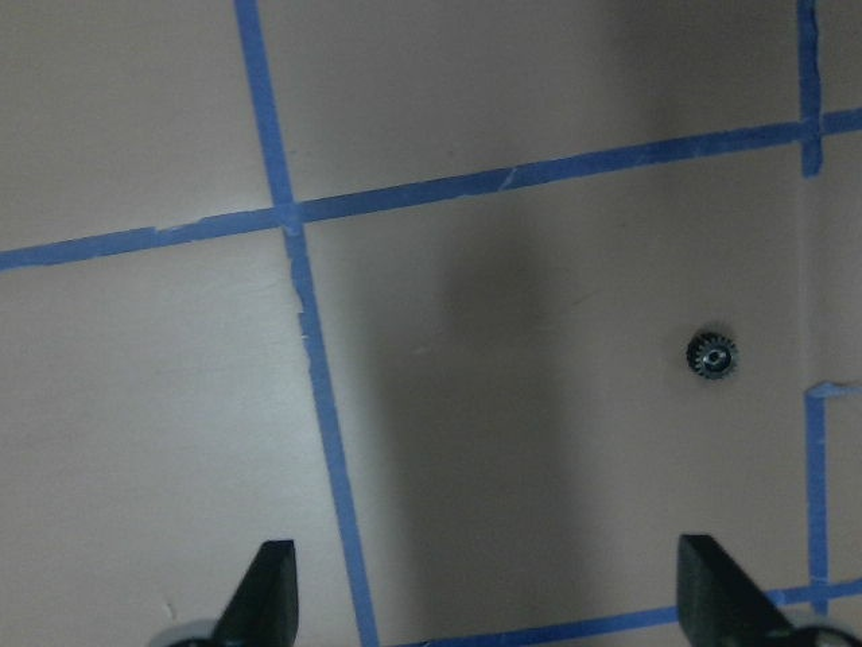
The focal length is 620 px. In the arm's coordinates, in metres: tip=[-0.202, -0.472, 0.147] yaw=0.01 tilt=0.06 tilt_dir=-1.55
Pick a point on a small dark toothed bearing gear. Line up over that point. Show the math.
Small dark toothed bearing gear: at (714, 356)
Spot straight below the gripper: (461, 390)
Gap right in the image: about 0.122 m
Gap up in the image: about 0.016 m
Image right, in the arm's axes = (cos(yaw), sin(yaw)) = (cos(0.01), sin(0.01)) = (1.000, 0.010)
Image up, in the arm's axes = (-sin(yaw), cos(yaw)) = (-0.010, 1.000)
Move = gap right * image right + gap up * image up = 0.122 * (1.000, 0.010) + 0.016 * (-0.010, 1.000) = (0.122, 0.017) m
New position = tip + move = (-0.202, -0.472) + (0.122, 0.017) = (-0.080, -0.455) m
Length of the move = sqrt(0.122^2 + 0.017^2) = 0.123 m
Lined up to begin with (within 0.02 m)? 0.123 >= 0.02, so no
